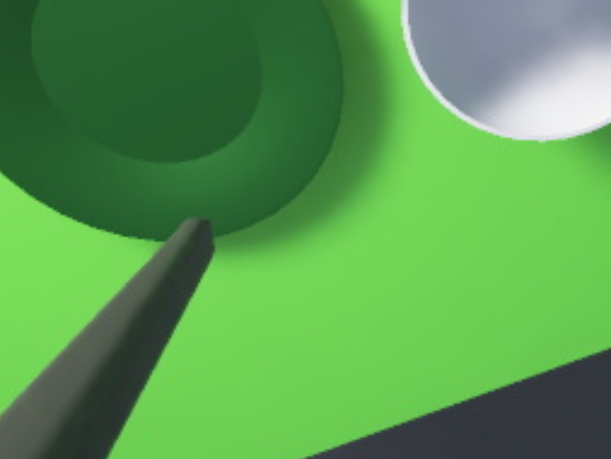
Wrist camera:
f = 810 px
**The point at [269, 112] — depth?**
48.5 centimeters

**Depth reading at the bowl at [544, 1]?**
42.3 centimeters

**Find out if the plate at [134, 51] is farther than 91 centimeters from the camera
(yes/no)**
No

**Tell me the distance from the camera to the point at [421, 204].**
51.2 centimeters

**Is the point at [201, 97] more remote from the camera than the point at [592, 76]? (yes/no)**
Yes

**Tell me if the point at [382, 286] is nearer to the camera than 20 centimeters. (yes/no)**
No

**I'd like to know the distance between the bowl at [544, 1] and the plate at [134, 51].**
23.2 centimeters

